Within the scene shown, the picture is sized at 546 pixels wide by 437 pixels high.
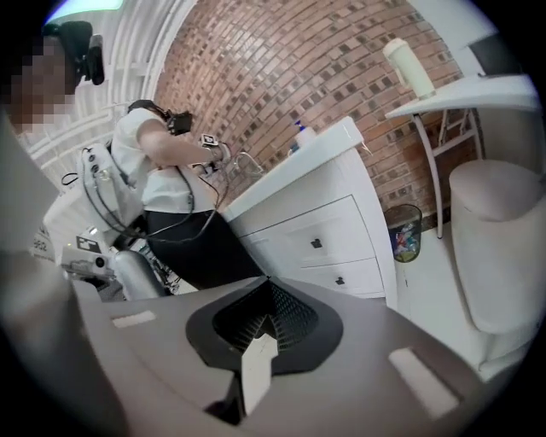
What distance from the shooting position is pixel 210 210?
1.533 ft

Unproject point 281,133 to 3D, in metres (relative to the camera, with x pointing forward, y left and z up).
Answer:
(0.710, -0.044, 0.504)

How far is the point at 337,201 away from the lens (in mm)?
308

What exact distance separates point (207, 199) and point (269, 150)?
1.779 ft

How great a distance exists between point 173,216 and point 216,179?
3.049ft

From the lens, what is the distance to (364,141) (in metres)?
0.54

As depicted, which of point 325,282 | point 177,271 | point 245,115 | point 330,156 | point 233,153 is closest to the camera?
point 330,156

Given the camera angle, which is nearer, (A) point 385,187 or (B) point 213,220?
(B) point 213,220

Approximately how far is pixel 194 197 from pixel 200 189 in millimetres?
63

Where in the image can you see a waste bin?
(407,233)

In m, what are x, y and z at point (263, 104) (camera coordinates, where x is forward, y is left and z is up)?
(0.642, 0.066, 0.681)

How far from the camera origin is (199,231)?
403 mm

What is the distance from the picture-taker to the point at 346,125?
0.18 metres

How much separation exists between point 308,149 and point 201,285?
0.56 metres

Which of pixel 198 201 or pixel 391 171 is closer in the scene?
pixel 198 201

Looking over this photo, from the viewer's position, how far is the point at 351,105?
1.555 ft

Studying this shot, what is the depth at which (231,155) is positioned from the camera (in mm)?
945

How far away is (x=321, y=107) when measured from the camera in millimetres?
543
